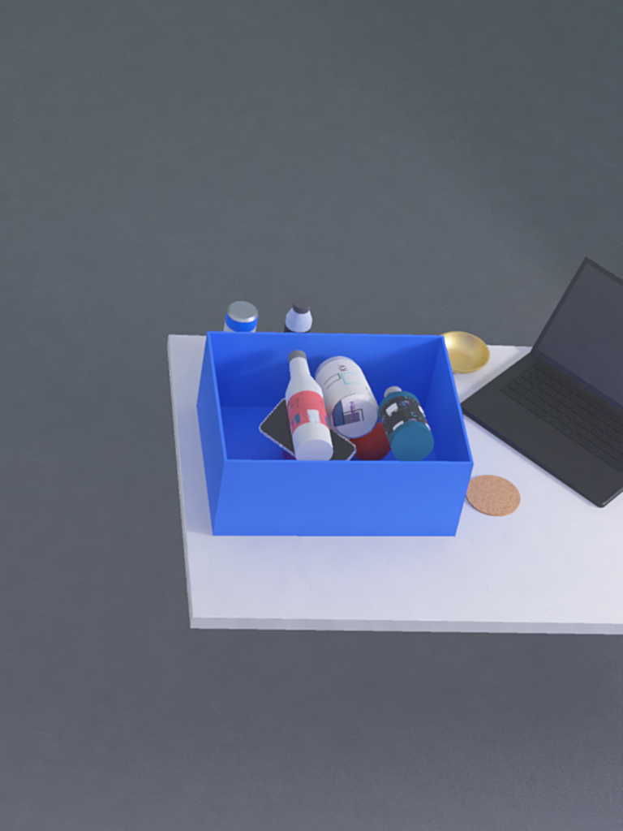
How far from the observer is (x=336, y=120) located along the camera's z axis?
6024 millimetres

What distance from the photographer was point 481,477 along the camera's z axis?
162.85 inches

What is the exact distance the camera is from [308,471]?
12.747ft

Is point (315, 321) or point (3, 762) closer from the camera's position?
point (3, 762)

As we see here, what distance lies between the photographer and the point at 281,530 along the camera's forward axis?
156.44 inches

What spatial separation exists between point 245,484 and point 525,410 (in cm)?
61.2

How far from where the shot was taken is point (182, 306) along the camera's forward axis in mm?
5462

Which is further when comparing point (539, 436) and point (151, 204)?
point (151, 204)

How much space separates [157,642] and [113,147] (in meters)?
1.53

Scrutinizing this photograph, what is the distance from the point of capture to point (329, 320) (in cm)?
549.5

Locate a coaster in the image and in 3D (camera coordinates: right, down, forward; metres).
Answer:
(492, 495), at (0.302, 0.133, 4.110)

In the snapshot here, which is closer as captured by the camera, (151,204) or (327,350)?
(327,350)

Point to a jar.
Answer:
(347, 398)

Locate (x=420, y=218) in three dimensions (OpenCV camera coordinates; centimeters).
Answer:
(25.6, -46.2, 579.6)

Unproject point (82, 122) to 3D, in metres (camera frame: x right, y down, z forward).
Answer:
(-0.546, -0.697, 5.882)

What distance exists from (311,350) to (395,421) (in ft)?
0.83

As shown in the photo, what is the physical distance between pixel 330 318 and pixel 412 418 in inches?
62.78

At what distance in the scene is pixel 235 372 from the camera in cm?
412.4

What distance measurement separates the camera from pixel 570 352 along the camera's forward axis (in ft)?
14.22
